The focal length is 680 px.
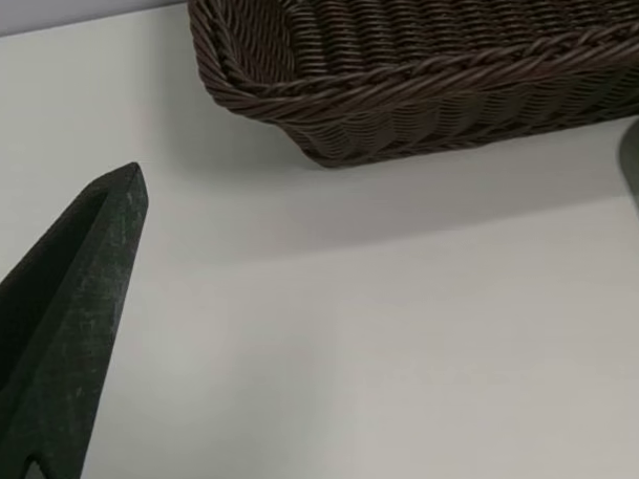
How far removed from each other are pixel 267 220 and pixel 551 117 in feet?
0.525

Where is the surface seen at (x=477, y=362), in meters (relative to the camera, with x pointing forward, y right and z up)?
(0.310, 0.073, -0.056)

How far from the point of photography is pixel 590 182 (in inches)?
13.69

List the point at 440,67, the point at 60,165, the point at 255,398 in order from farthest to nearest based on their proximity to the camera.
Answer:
the point at 60,165
the point at 255,398
the point at 440,67

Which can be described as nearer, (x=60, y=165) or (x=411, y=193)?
(x=411, y=193)

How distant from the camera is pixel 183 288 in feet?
1.158

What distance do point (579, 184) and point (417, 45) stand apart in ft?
0.417

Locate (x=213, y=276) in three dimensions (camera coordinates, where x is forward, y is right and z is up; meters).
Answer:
(0.354, -0.054, -0.019)

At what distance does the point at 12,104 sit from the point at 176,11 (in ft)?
0.411

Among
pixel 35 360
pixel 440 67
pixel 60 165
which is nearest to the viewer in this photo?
pixel 35 360

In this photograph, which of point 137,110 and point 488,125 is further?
point 137,110

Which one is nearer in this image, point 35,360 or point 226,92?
point 35,360

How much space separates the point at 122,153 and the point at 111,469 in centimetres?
18.2

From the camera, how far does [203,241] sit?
0.365m

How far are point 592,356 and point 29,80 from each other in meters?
0.382

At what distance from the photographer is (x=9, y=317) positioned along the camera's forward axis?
8.6 centimetres

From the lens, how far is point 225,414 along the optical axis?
12.46 inches

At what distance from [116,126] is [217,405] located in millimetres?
192

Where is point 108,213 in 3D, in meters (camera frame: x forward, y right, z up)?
(0.108, -0.033, 0.004)

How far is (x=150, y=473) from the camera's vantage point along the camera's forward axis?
0.308 meters

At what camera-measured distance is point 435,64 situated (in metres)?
0.273

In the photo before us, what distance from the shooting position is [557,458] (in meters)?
0.284

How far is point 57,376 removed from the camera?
8.4cm
